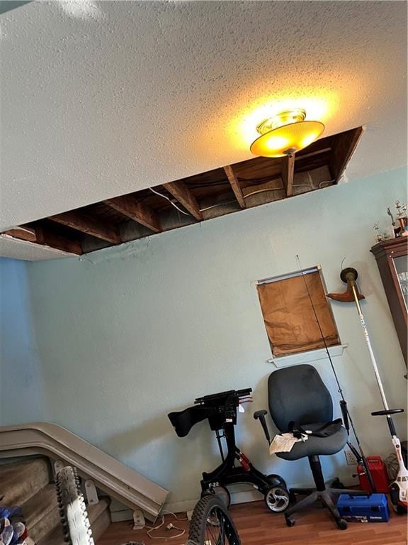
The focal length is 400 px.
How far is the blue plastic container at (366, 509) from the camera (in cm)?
269.7
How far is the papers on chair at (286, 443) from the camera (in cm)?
288.3
